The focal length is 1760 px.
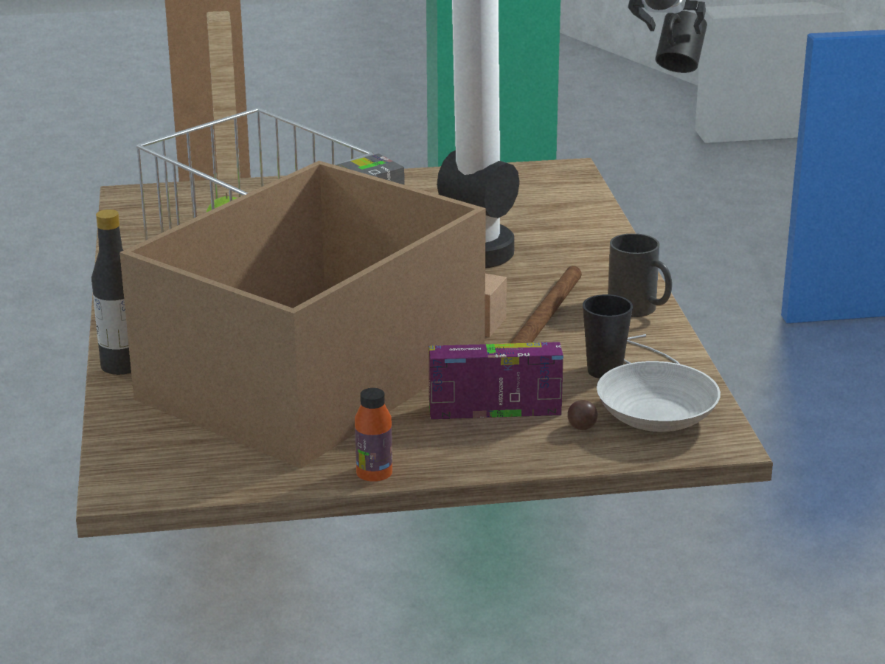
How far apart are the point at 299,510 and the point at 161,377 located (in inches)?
11.89

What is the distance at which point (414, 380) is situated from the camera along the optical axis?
7.843ft

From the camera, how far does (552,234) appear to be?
9.432 feet

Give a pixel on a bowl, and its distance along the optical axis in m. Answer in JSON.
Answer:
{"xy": [658, 395], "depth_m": 2.385}

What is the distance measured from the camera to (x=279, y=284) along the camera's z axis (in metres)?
2.566

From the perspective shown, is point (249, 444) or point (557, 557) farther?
point (557, 557)

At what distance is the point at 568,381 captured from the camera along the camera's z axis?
2.433m

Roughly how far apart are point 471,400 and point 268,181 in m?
0.902

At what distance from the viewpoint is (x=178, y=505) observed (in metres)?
2.157

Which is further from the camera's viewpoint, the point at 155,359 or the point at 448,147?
the point at 448,147

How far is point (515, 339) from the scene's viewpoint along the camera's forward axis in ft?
8.181

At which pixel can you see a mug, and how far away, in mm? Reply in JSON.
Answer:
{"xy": [637, 272], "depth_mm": 2574}

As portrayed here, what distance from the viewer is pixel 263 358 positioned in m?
2.197

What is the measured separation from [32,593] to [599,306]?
1.479m

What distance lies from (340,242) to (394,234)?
11.1cm

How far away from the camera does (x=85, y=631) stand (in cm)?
327.7

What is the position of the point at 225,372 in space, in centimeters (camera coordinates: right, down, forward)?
(-27.8, 5.1, 225.3)

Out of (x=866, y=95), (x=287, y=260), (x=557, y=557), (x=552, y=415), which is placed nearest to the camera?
(x=552, y=415)

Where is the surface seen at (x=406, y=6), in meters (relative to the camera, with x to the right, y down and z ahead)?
(-0.138, -1.260, 6.812)
